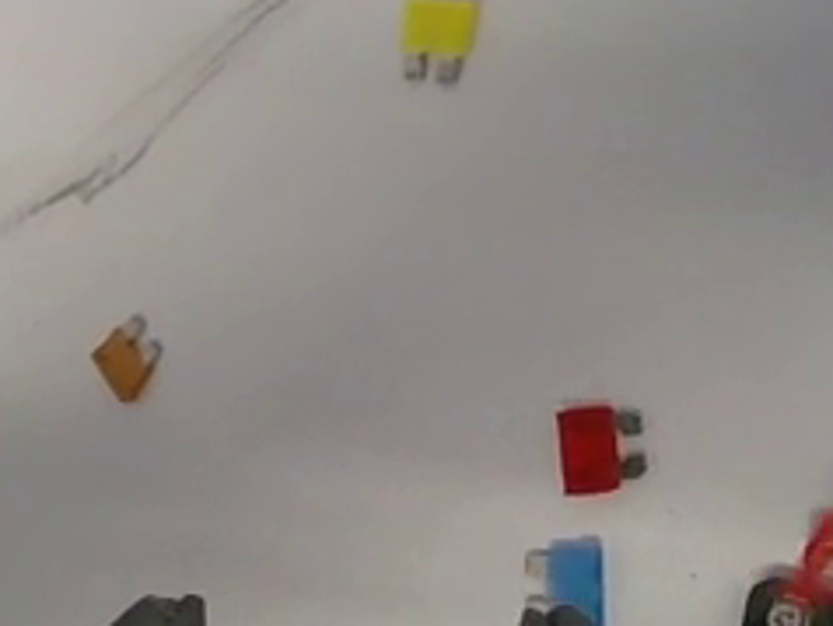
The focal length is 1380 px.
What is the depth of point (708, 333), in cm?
28.1
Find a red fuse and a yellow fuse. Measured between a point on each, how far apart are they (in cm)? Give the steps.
Red fuse: at (603, 456), depth ≈ 29.4 cm
Yellow fuse: at (439, 12), depth ≈ 31.8 cm
Gap in the image plane ≈ 10.9 cm
Depth gap = 31.8 - 29.4 = 2.4 cm
Distance = √(gap in the image plane² + depth gap²) = √(10.9² + 2.4²) = 11.2 cm
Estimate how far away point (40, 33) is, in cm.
40.5
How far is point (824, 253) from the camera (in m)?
0.27
